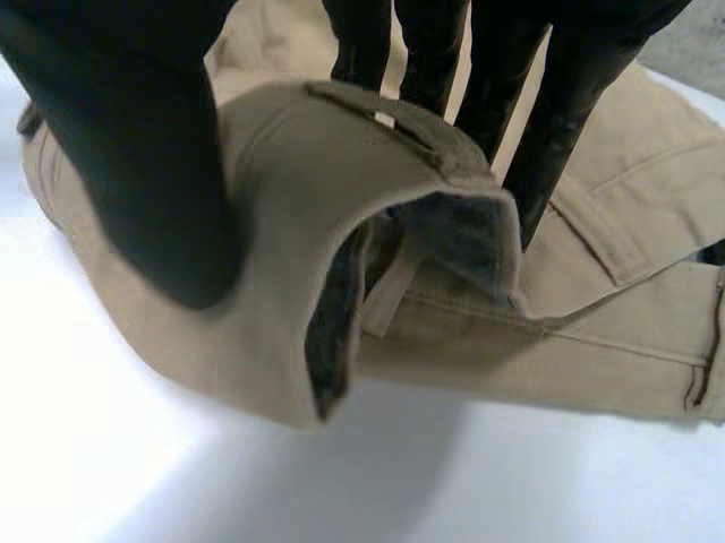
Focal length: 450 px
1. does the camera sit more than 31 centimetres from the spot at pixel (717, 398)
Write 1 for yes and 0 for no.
0
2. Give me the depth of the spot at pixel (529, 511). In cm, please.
approximately 16.6 centimetres
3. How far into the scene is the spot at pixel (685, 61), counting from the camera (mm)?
approximately 594 millimetres
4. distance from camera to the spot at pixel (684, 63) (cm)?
approximately 59.6 centimetres
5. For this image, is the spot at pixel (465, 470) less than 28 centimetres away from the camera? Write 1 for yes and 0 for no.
1
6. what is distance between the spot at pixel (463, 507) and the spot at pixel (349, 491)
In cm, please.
approximately 4.3 centimetres
